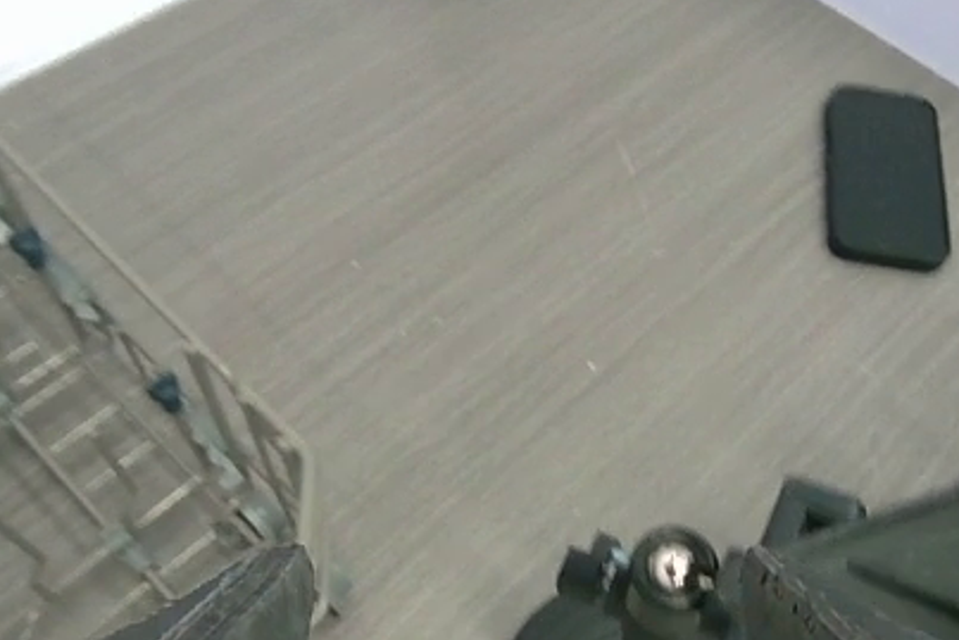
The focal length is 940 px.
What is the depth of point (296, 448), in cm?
31.2
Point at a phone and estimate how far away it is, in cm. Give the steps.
Pixel: (888, 212)
Edges: (825, 180), (942, 177)
Span in pixels = √((942 - 825)² + (180 - 177)²) = 117 px
Real span ≈ 7.9 cm
Distance = focal length · real span / span in pixels = 940 · 7.9 / 117 = 63.5 cm
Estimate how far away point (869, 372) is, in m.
0.535
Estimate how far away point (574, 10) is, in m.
0.673
